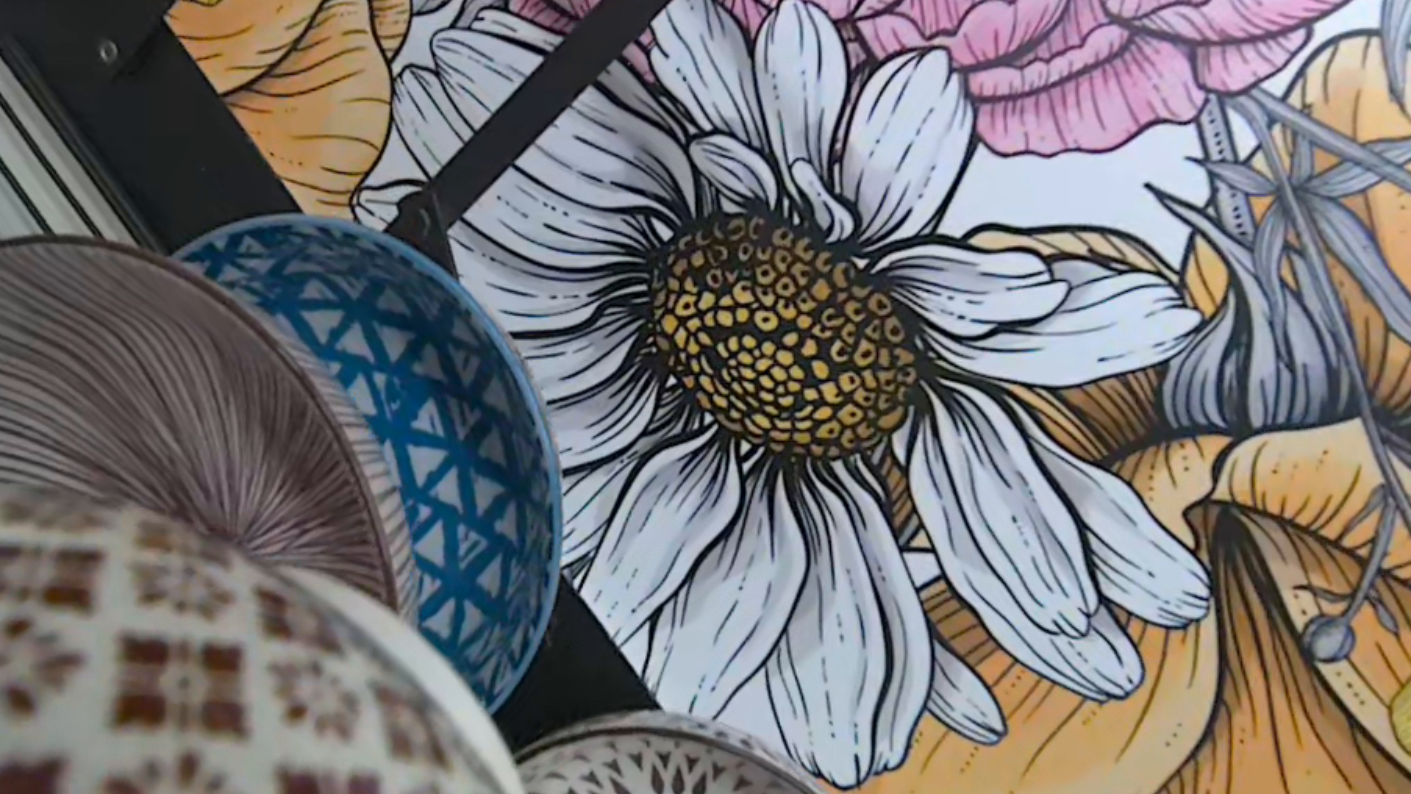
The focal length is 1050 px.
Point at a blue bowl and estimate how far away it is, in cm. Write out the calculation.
Pixel: (425, 338)
Opposite edges: (288, 215), (549, 618)
Span in the image = sqrt((549 - 288)^2 + (618 - 215)^2) = 480 px
Actual span: about 9.6 cm
Distance from the camera = focal length * actual span / span in the image = 1050 * 9.6 / 480 = 21.0 cm
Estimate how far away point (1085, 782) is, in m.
0.386
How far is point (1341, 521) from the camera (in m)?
0.344
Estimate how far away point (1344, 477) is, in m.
0.341
